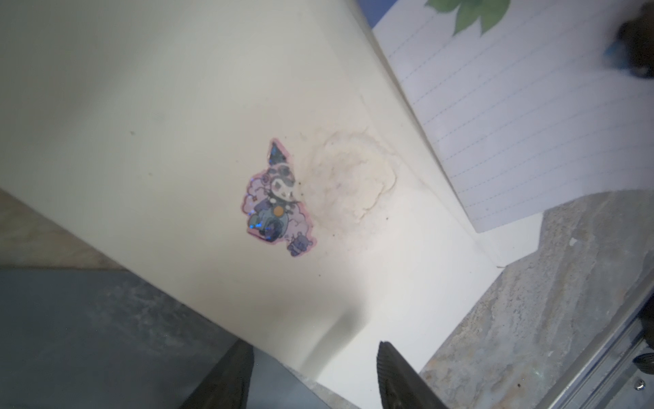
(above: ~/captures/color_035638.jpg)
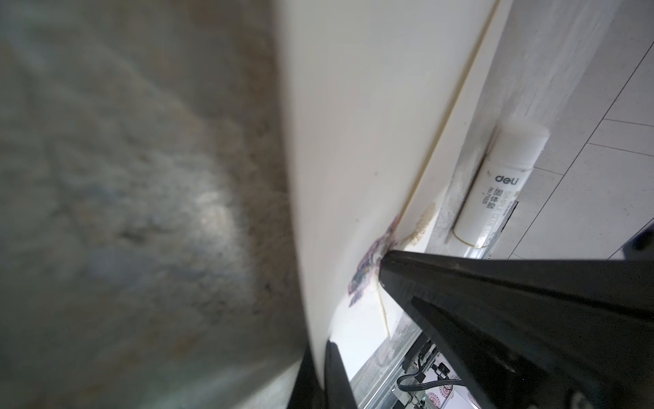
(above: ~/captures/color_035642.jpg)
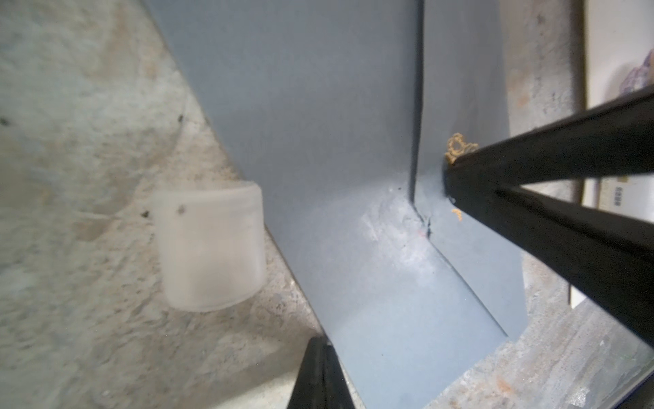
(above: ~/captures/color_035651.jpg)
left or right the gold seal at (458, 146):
Right
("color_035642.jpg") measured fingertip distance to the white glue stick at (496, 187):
154 mm
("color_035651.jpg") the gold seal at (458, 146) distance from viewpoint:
93 mm
